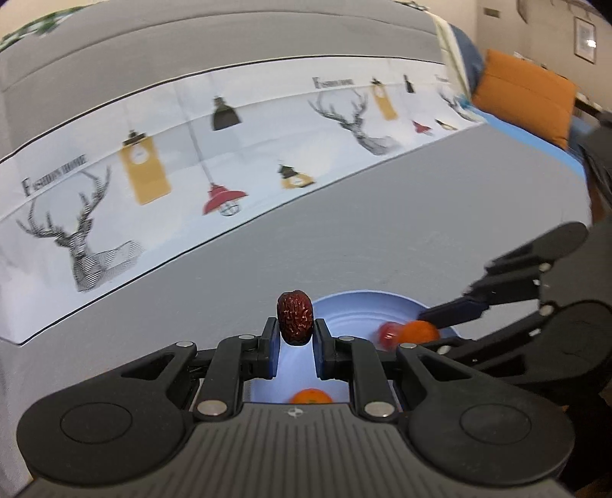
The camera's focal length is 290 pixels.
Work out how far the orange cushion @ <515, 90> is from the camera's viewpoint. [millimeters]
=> The orange cushion @ <515, 90> sits about 853 mm away.
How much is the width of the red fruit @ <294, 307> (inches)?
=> About 0.7 in across.
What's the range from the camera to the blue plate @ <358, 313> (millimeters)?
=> That's 285 mm.
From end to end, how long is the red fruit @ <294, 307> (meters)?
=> Somewhere around 0.030 m.
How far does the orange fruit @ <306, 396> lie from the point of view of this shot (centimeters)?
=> Around 20.4 cm.
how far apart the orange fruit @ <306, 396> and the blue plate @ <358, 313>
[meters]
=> Looks like 0.110 m.
